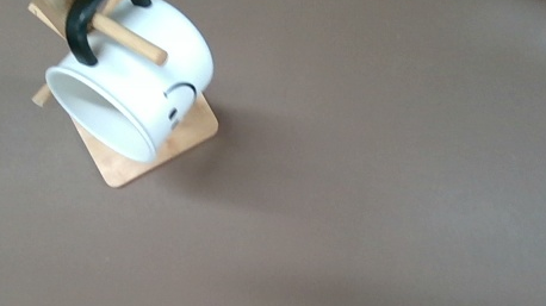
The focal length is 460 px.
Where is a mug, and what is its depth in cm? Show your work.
Pixel: (129, 100)
Opposite edges: (67, 24), (187, 110)
Span in pixels = sqrt((187 - 67)^2 + (110 - 24)^2) = 148 px
Physical span ≈ 10.0 cm
Depth = focal length * physical span / span in pixels = 460 * 10.0 / 148 = 31.1 cm
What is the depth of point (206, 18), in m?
0.60
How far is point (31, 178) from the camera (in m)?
0.59
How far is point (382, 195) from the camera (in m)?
0.59
